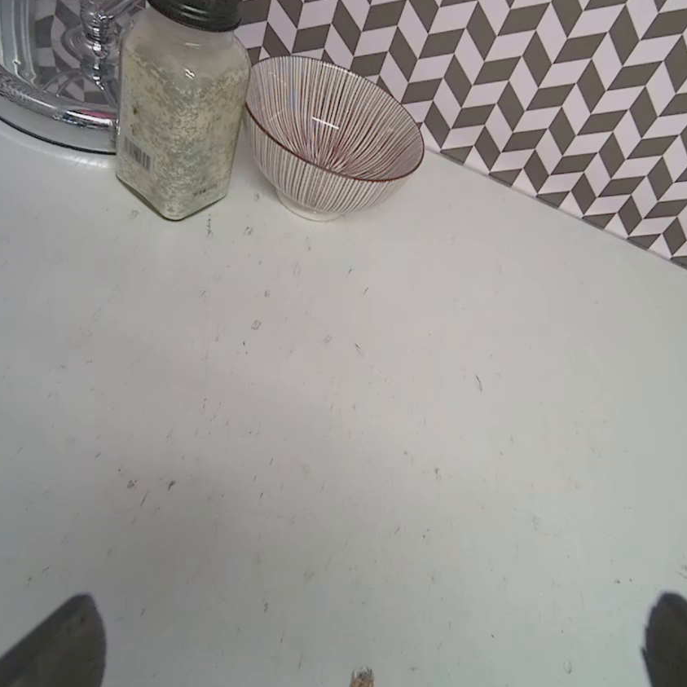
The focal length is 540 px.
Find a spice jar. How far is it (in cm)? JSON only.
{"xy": [181, 55], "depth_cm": 25.0}
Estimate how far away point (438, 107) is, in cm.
47.4
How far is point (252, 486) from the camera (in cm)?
23.6
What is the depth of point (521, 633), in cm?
24.0
